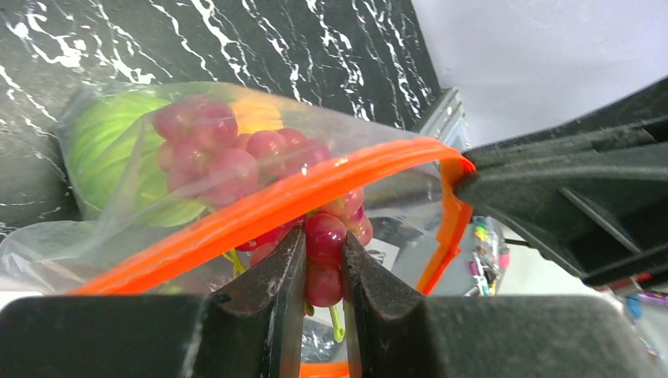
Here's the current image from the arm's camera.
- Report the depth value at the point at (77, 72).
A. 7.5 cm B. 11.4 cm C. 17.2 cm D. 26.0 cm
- D. 26.0 cm
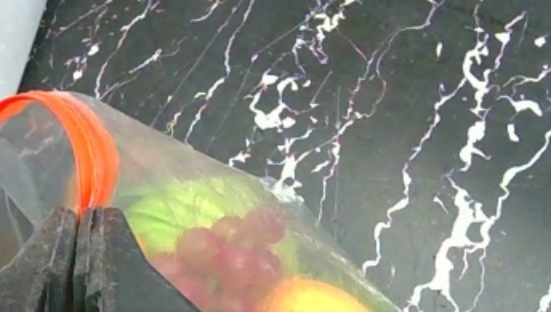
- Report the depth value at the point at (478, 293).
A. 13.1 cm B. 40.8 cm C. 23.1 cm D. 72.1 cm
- B. 40.8 cm
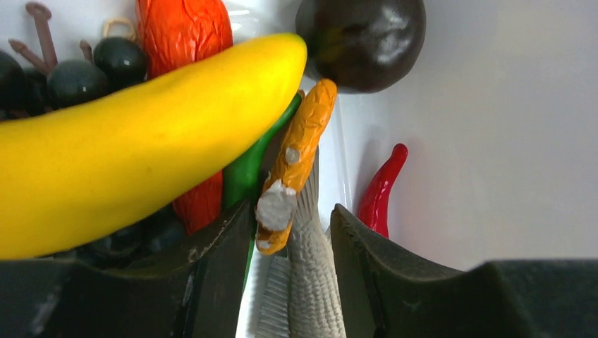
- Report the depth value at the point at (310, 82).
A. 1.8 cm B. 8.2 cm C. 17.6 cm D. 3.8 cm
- C. 17.6 cm
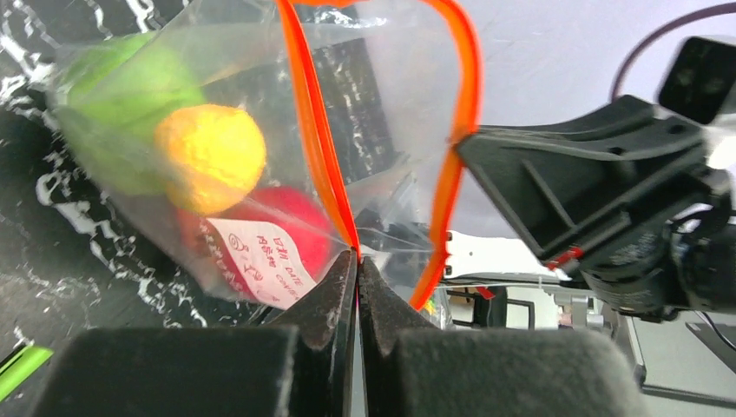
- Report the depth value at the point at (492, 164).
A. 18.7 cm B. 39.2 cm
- A. 18.7 cm
